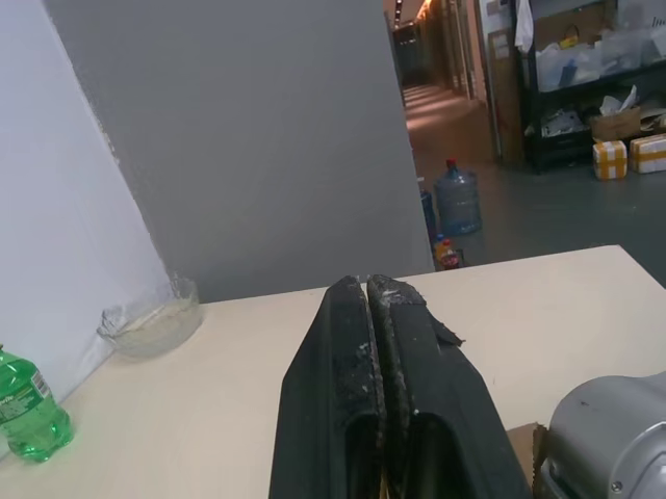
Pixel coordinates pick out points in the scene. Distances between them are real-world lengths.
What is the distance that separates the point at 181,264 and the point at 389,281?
82.7 centimetres

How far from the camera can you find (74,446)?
1.626ft

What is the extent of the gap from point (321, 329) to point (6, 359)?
543 mm

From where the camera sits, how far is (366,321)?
0.076m

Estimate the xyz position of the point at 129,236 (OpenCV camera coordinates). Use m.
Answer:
(-0.386, -0.030, 0.776)

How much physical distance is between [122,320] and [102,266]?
0.100 metres

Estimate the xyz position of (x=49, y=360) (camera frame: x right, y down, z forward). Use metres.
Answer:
(-0.409, 0.156, 0.585)

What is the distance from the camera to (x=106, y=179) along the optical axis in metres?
0.740

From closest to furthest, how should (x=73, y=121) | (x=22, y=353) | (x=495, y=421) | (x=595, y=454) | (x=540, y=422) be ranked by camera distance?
(x=495, y=421) < (x=595, y=454) < (x=540, y=422) < (x=22, y=353) < (x=73, y=121)

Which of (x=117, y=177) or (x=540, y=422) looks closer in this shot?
(x=540, y=422)

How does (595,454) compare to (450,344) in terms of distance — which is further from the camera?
(595,454)

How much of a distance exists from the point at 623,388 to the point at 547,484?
74mm

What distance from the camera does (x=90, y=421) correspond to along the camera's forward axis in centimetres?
53.6

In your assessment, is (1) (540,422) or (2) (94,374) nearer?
(1) (540,422)

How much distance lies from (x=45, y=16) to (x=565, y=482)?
900 millimetres

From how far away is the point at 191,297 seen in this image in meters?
0.705

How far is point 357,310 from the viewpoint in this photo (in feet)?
0.258

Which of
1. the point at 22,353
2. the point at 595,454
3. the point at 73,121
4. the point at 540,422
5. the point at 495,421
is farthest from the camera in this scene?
the point at 73,121

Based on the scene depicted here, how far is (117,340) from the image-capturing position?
0.612m

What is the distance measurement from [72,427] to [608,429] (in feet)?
1.895

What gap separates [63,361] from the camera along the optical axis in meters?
0.607

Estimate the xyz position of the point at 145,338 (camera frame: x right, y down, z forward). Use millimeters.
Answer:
(-283, 131, 616)

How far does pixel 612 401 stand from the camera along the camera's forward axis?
0.229 metres
